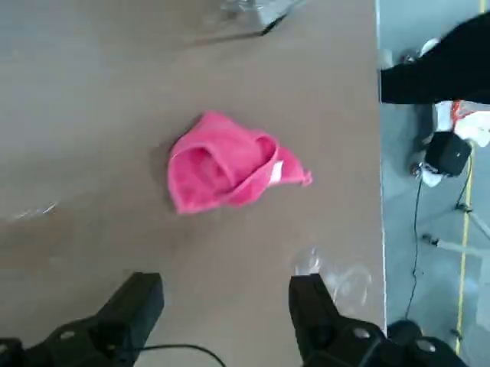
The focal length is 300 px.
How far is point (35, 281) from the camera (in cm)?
30.6
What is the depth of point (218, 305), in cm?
43.1
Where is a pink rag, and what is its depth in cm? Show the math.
Location: (223, 164)
Endpoints: (167, 176), (277, 142)
Apparent size = sqrt((277 - 167)^2 + (176 - 142)^2) = 115 px
Real size ≈ 13.6 cm
Distance = focal length * real size / apparent size = 300 * 13.6 / 115 = 35.5 cm
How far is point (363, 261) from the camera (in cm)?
58.3
